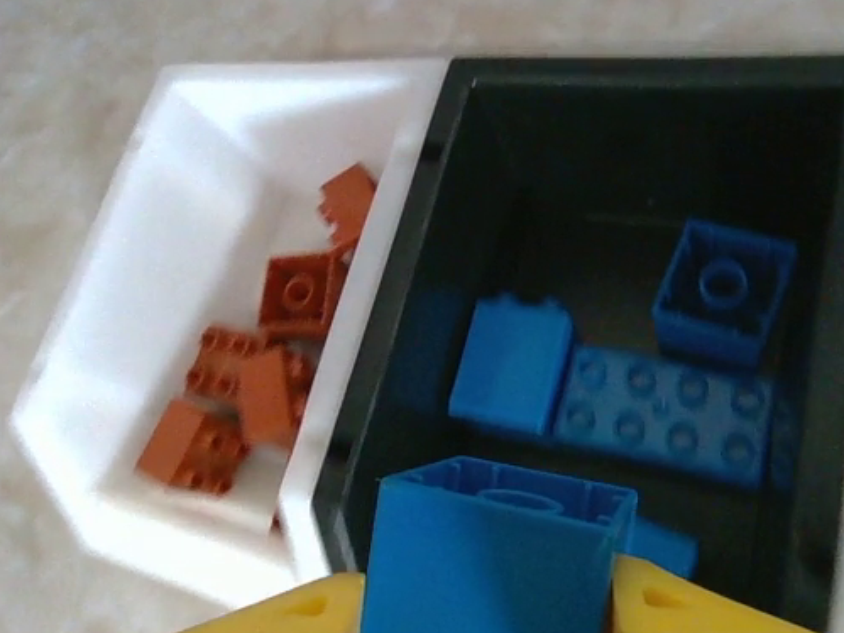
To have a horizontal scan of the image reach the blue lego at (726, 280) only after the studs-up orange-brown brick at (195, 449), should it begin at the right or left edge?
left
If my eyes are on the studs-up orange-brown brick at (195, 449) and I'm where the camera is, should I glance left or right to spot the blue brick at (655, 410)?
right
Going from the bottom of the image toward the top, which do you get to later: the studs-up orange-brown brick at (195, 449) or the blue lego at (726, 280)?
the blue lego
